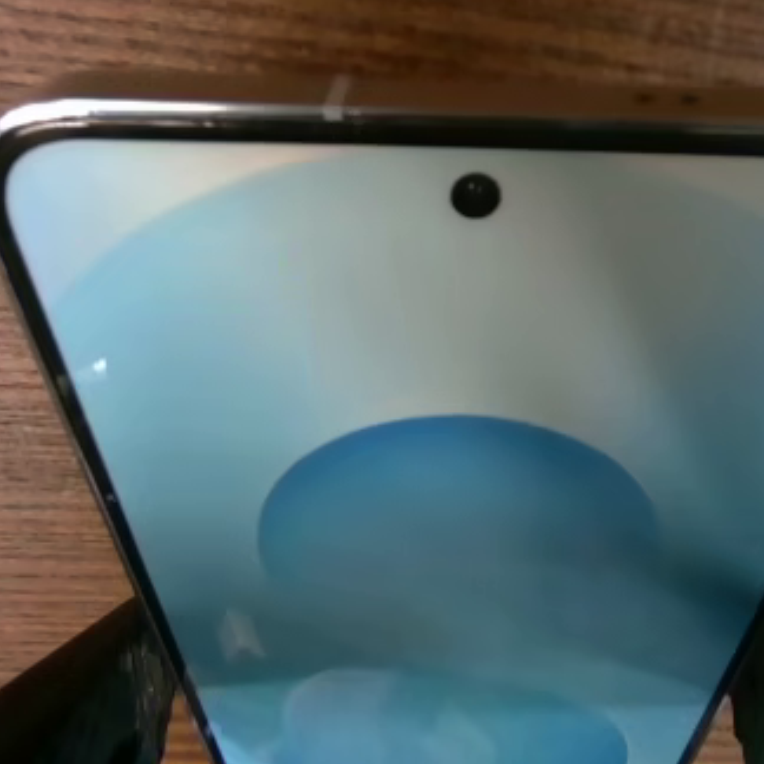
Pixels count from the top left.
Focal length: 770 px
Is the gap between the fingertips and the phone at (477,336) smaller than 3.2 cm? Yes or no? No.
